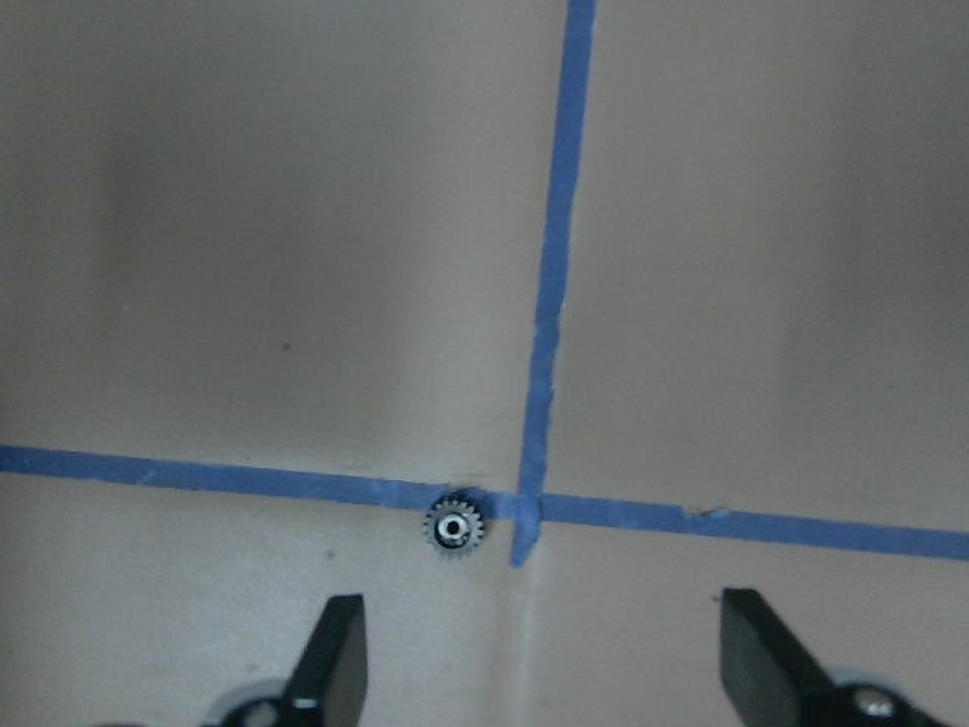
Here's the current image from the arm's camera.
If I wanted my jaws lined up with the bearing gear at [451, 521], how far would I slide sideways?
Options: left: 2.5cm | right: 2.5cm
left: 2.5cm
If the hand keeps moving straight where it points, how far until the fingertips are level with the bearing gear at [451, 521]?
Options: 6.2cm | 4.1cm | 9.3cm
9.3cm
